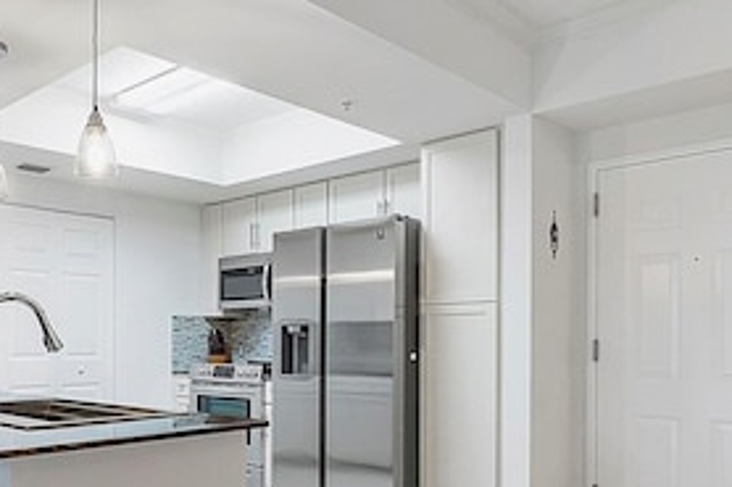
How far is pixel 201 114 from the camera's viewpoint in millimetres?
5219

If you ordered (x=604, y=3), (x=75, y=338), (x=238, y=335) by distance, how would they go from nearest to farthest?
(x=604, y=3) → (x=75, y=338) → (x=238, y=335)

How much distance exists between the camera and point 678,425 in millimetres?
3978

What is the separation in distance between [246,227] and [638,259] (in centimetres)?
294

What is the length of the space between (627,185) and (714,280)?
0.65 meters

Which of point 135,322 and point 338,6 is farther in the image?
point 135,322

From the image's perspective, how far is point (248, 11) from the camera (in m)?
2.75

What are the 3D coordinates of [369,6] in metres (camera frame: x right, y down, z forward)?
(-0.01, -0.87, 2.97)

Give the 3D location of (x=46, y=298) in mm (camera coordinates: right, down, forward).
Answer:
(-2270, 383, 4945)

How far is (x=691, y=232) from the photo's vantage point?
4062mm

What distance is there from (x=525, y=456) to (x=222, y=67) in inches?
94.8

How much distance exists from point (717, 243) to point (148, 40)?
2.87 meters

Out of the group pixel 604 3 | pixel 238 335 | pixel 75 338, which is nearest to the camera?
pixel 604 3

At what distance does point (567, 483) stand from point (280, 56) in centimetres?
271

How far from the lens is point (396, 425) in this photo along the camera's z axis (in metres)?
4.16

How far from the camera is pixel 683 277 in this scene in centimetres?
405

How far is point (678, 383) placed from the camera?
4.01 meters

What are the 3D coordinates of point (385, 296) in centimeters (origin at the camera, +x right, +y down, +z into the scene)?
(9, 32, 429)

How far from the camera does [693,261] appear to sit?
4041 mm

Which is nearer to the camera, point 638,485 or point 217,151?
point 638,485

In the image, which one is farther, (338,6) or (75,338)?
(75,338)

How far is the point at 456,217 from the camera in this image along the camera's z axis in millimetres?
4327

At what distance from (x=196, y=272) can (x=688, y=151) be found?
368 centimetres
